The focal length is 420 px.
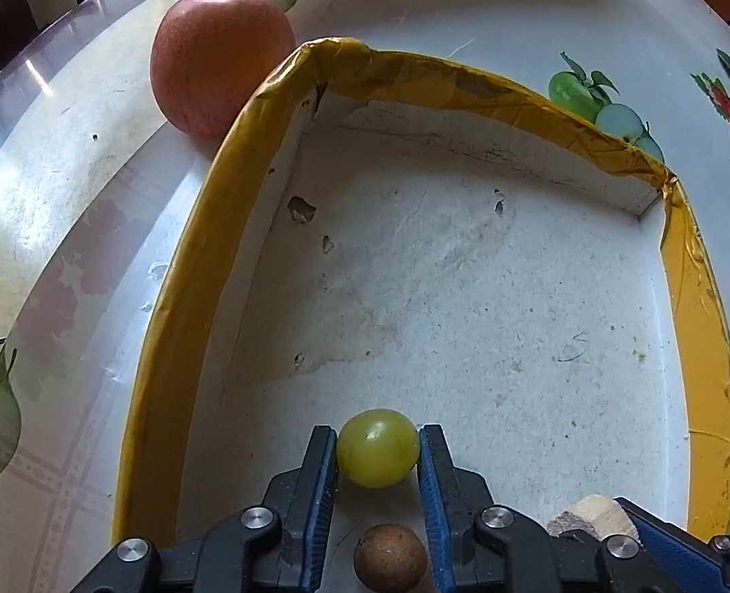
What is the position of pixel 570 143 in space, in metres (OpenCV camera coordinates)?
(0.093, -0.072, 0.166)

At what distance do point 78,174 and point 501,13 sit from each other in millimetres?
287

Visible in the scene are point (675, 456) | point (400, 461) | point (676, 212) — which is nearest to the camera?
point (400, 461)

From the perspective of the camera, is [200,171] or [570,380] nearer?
[570,380]

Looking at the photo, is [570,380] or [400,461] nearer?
[400,461]

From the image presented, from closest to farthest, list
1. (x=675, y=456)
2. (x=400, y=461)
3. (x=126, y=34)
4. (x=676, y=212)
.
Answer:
(x=400, y=461)
(x=675, y=456)
(x=676, y=212)
(x=126, y=34)

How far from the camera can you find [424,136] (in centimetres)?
17.5

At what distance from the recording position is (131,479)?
7.2 centimetres

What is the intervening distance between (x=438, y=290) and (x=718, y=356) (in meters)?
0.120

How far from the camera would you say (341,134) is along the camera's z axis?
6.82 inches

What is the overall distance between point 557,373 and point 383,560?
0.312 feet

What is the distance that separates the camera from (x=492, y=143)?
0.572ft

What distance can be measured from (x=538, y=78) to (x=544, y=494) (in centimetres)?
22.7

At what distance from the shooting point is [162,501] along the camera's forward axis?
3.38 inches

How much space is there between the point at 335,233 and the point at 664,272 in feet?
0.508

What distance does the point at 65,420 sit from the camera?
11.3 cm

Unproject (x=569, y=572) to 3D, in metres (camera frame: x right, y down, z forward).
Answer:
(0.037, 0.049, 0.057)

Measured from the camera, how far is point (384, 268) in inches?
6.00

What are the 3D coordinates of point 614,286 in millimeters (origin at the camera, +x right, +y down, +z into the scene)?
(113, -7, 166)

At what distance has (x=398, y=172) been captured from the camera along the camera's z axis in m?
0.170

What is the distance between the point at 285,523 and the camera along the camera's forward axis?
0.238 feet

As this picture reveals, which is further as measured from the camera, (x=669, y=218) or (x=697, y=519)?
(x=669, y=218)

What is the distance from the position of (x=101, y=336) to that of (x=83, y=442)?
40 millimetres
